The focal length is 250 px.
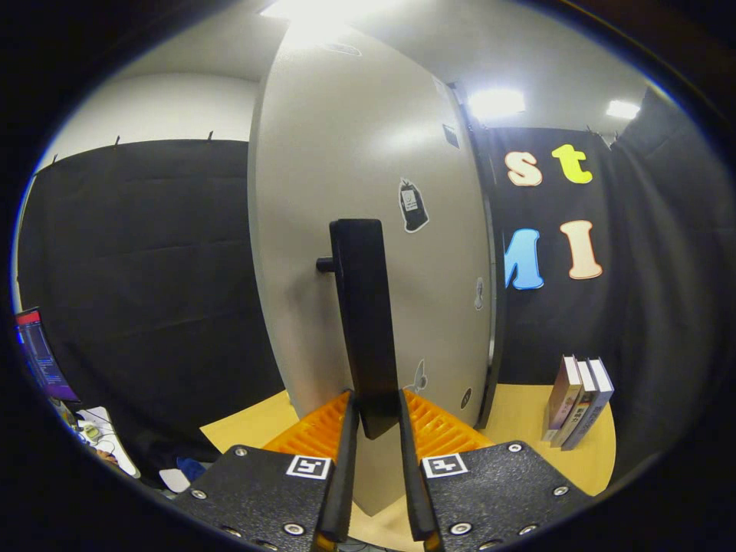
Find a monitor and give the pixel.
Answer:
(41, 356)

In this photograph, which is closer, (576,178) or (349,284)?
(349,284)

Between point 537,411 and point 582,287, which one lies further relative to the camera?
point 582,287

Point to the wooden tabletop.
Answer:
(520,418)

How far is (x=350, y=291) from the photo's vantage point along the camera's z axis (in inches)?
4.68

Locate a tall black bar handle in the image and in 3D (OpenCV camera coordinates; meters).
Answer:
(363, 307), at (-0.002, 0.018, 0.124)

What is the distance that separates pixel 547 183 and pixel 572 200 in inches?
6.53

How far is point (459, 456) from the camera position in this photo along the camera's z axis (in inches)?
2.48

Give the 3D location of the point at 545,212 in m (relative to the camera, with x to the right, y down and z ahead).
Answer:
(0.865, -0.371, 0.979)

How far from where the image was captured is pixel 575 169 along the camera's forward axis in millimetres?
871

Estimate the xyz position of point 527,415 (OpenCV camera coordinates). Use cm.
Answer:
(40.3, 40.5, 44.8)

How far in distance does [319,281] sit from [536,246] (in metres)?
1.199

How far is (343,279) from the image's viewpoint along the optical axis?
117 millimetres

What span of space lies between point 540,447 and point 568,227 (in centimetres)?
109.6

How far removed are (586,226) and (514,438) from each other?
112.0 cm

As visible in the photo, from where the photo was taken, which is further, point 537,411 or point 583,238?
point 583,238

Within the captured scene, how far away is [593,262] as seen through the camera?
825mm

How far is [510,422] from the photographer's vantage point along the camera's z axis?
1.445 ft

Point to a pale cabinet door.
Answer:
(359, 191)

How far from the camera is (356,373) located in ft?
0.400

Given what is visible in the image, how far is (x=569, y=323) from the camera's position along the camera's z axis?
0.867 metres
